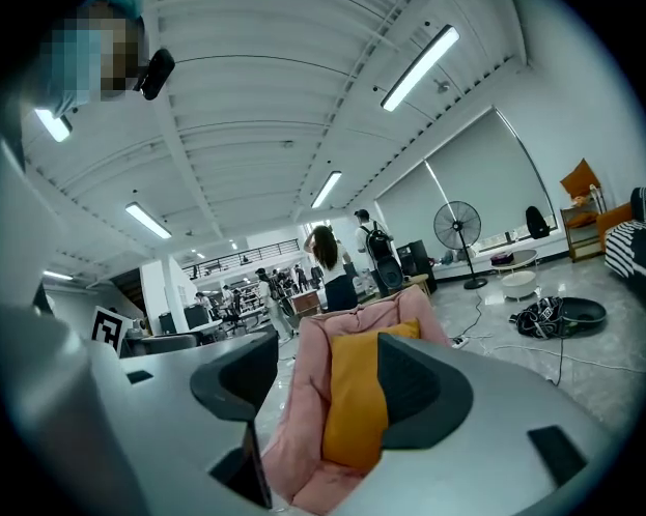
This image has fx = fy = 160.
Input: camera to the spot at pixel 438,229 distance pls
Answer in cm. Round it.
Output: 229
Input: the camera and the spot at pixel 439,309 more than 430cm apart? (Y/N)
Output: N
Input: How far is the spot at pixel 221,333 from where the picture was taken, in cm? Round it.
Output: 308
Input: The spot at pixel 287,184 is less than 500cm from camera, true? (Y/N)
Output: Y
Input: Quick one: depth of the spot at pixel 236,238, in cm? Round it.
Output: 370
